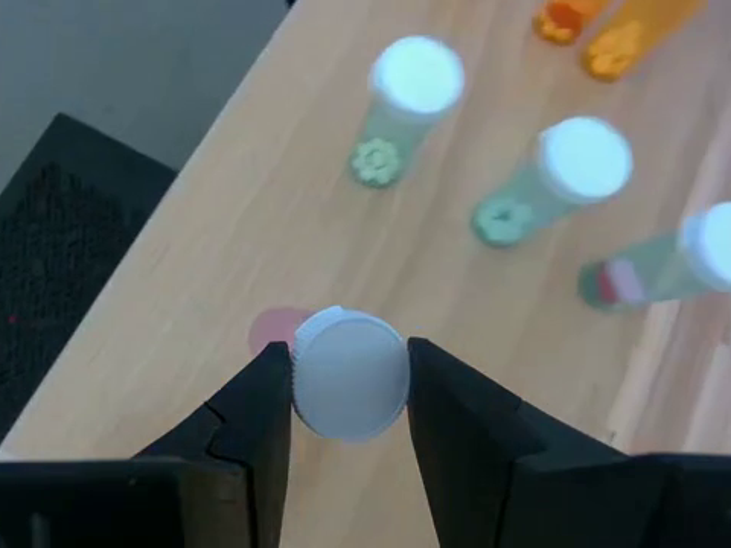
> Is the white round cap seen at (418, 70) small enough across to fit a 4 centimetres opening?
Yes.
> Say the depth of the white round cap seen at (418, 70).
14.4 centimetres.
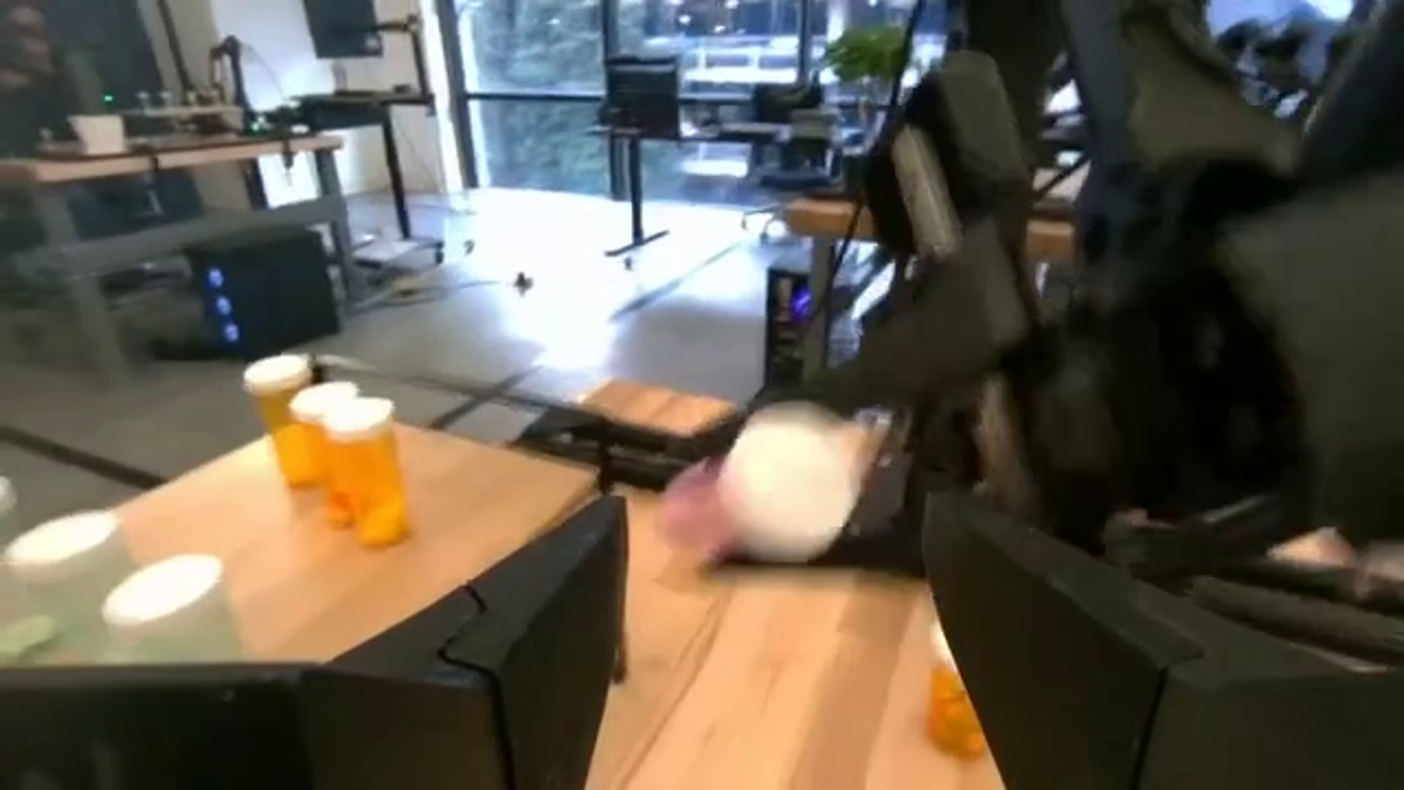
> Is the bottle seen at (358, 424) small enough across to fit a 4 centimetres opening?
Yes.
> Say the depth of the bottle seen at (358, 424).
28.7 centimetres.
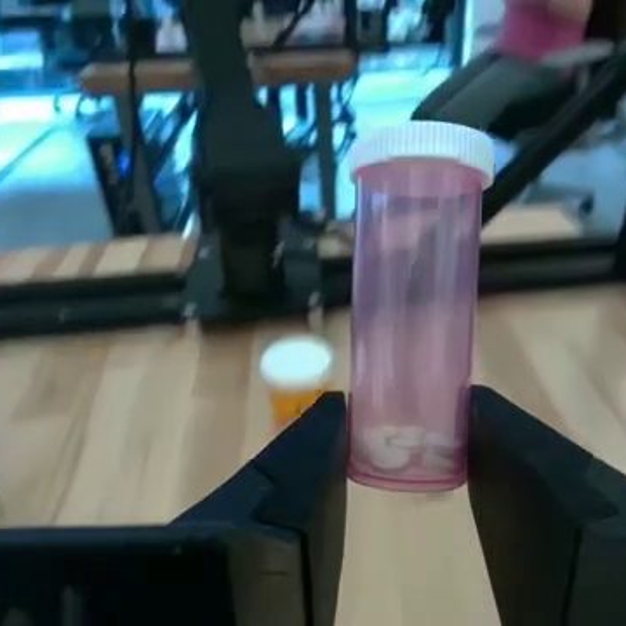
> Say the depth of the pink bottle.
9.3 centimetres.
